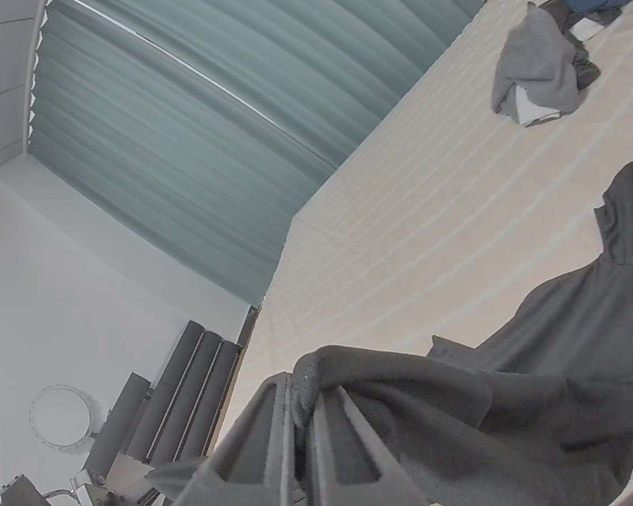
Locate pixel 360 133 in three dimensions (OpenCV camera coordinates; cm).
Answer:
(27.6, -71.3, 162.4)

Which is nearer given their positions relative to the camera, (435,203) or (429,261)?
(429,261)

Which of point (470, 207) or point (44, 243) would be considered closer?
point (470, 207)

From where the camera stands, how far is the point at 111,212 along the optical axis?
2263 millimetres

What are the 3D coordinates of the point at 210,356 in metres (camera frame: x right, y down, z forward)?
(-0.894, 0.902, 2.289)

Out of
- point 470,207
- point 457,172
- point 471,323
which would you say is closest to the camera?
point 471,323

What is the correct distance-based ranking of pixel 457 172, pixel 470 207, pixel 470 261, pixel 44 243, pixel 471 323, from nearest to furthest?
1. pixel 471 323
2. pixel 470 261
3. pixel 470 207
4. pixel 457 172
5. pixel 44 243

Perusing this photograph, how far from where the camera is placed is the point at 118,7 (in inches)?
45.04

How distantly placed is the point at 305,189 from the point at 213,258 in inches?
44.22

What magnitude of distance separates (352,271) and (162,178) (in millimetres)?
1885

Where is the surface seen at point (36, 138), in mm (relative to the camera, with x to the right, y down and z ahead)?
(-2654, -1040, 1805)

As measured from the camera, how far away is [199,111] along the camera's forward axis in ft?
5.278

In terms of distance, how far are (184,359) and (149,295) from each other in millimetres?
634

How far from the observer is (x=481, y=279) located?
0.387 m

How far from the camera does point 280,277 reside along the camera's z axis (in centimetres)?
124.0

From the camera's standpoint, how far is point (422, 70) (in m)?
1.343

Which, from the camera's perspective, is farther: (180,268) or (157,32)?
(180,268)

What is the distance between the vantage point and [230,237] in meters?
2.274

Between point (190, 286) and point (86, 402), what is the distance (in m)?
1.358

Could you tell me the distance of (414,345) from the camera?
1.408ft

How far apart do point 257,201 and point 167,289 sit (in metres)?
1.205

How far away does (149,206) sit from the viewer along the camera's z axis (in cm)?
216.3

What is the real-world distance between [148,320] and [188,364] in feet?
1.954
